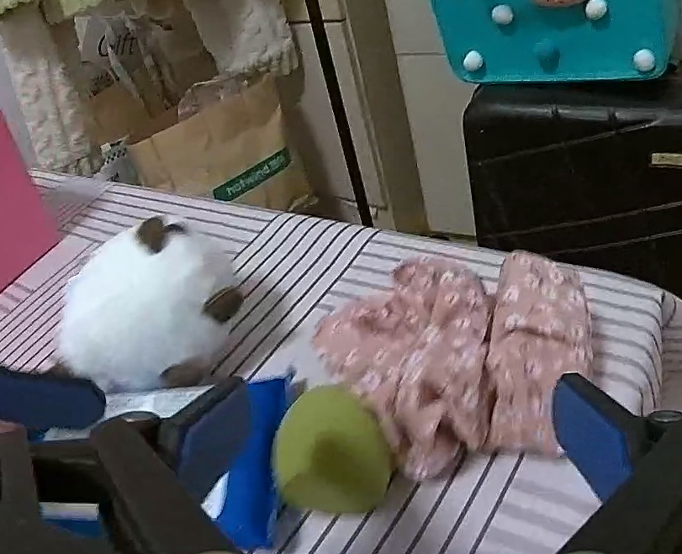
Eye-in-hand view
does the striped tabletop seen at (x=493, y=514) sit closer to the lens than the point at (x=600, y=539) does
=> no
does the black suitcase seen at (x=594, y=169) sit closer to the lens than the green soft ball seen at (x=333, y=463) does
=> no
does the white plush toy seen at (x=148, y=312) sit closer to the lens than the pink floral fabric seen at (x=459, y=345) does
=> no
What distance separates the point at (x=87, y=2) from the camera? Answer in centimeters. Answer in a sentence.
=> The range from the camera to the point at (x=87, y=2) is 90.5 cm.
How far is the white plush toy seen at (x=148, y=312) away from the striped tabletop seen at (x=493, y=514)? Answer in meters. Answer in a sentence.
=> The distance of the white plush toy seen at (x=148, y=312) from the striped tabletop seen at (x=493, y=514) is about 0.151 m.
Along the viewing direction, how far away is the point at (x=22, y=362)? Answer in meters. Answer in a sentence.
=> The distance from the camera to the point at (x=22, y=362) is 0.323 m.
